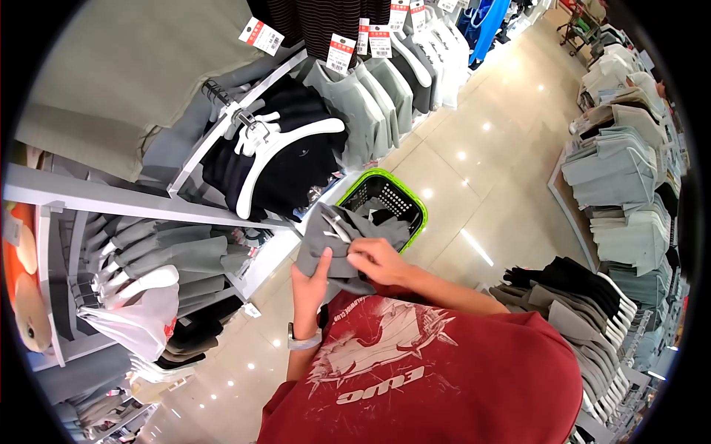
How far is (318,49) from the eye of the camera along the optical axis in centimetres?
33.7

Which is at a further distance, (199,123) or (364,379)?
(199,123)

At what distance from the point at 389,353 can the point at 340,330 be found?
0.421 ft

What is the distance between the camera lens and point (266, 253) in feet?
4.609

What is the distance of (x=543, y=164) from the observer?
1478 millimetres

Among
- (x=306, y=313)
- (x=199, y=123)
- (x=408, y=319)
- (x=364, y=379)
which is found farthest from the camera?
(x=199, y=123)

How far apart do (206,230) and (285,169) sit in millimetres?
384

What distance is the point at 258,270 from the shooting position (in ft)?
4.582

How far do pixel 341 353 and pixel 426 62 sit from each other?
91.7 cm

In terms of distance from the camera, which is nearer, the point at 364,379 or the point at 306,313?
the point at 364,379

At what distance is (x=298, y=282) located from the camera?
345 mm

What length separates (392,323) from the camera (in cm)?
31.9

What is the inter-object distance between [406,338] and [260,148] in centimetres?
53.4

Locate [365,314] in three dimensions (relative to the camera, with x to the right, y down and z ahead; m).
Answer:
(0.023, 0.150, 0.366)

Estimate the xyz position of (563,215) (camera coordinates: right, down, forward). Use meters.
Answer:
(1.969, -0.106, 1.428)

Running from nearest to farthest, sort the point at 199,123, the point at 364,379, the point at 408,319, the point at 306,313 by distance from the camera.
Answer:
the point at 364,379 < the point at 408,319 < the point at 306,313 < the point at 199,123

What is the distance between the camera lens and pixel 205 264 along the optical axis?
58.2 centimetres

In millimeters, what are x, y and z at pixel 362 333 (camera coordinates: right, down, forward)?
(16, 177, 344)

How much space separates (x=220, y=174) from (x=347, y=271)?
56.3cm

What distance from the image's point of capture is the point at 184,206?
0.496 metres

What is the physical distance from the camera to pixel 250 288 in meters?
1.390

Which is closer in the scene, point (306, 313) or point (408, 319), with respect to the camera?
point (408, 319)

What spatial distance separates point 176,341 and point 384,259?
1.017m
